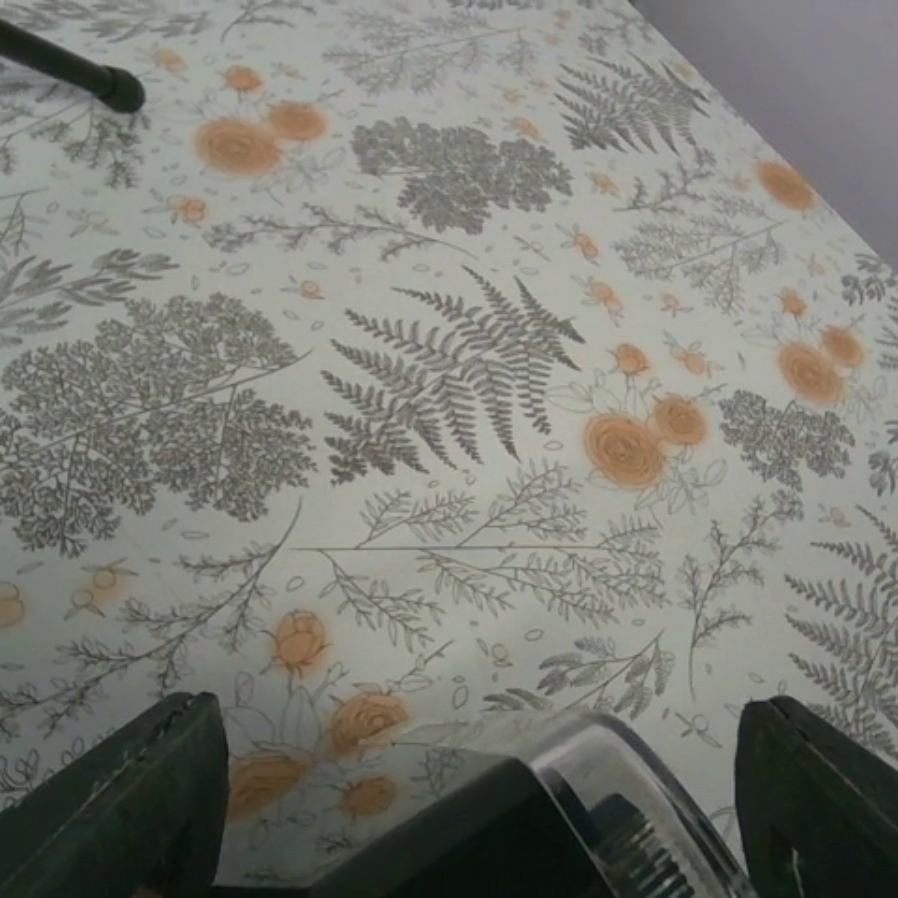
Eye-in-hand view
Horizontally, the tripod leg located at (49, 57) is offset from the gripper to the left.
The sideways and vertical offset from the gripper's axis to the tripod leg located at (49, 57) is 0.174 metres to the left and 0.077 metres up.
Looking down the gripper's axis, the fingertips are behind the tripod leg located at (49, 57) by 0.283 metres.
